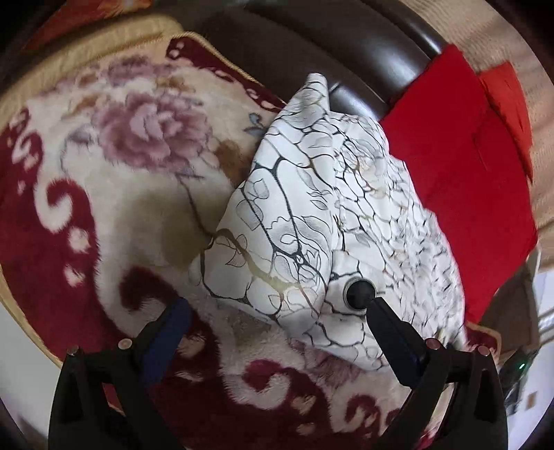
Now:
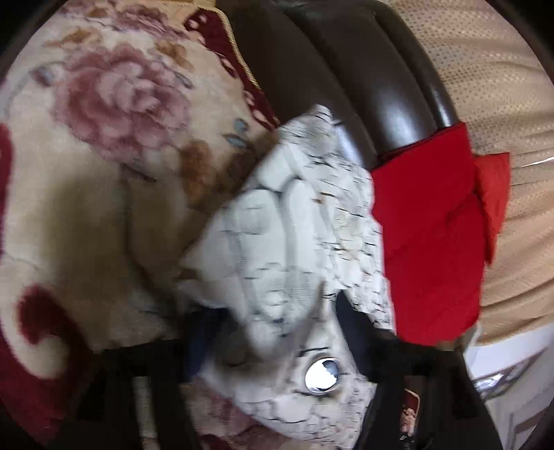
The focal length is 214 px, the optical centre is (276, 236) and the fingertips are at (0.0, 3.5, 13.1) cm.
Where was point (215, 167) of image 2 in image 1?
[246, 154]
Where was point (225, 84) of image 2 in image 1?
[228, 91]
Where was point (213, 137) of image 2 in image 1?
[236, 134]
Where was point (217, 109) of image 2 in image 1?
[230, 112]
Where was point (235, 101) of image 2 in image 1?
[242, 101]
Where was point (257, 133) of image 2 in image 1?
[269, 119]
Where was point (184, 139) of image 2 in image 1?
[214, 143]
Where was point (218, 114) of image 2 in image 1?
[233, 115]
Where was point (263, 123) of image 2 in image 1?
[272, 109]
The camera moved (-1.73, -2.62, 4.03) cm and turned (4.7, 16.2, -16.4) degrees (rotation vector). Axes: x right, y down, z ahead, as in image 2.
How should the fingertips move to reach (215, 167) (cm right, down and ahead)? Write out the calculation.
Match in image 1: (246, 154)
Lens distortion: too large to triangulate
Depth ≈ 17.2 cm
Right of the camera ≈ -5.3 cm
Down from the camera ≈ -6.0 cm
From the fingertips = (right, down, depth) - fingertips = (-5.3, -6.0, 17.2) - (0.0, 3.5, 13.1) = (-5.3, -9.5, 4.1) cm
Between the fingers? no
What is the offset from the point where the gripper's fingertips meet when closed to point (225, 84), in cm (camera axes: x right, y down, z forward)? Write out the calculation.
Match in image 1: (228, 91)
Lens distortion: too large to triangulate
Depth ≈ 21.9 cm
Right of the camera ≈ -6.6 cm
Down from the camera ≈ -19.6 cm
From the fingertips = (right, down, depth) - fingertips = (-6.6, -19.6, 21.9) - (0.0, 3.5, 13.1) = (-6.6, -23.1, 8.8) cm
Between the fingers? no
